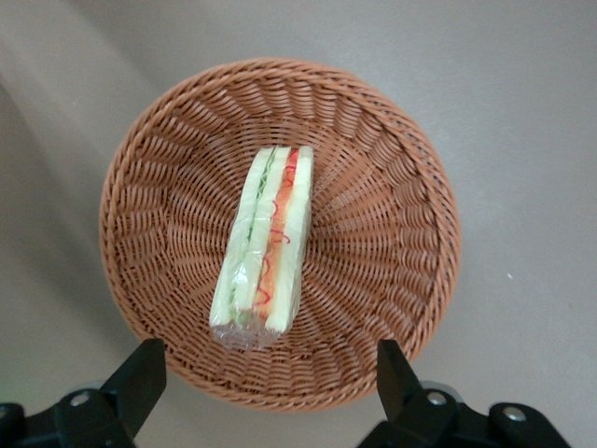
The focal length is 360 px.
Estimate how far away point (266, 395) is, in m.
0.324
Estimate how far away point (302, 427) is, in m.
0.382
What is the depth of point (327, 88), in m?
0.261
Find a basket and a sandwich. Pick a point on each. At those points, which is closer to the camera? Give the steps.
Basket: pixel (383, 186), depth: about 31.1 cm
Sandwich: pixel (267, 242), depth: about 24.5 cm
Comparison: 24.5 < 31.1
Closer to the camera: sandwich
